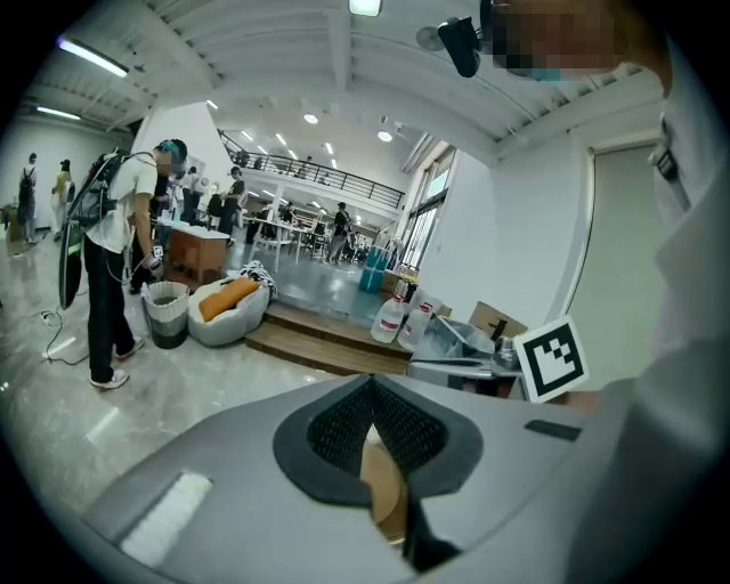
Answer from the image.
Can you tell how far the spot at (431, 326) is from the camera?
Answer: Maybe 1244 millimeters.
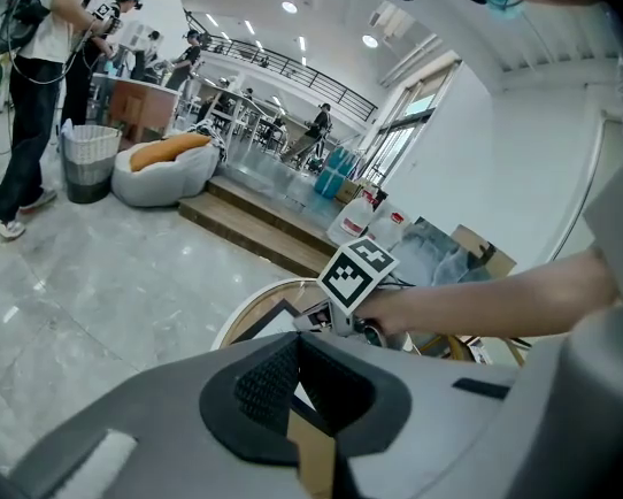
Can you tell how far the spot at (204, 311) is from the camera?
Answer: Maybe 649 millimeters.
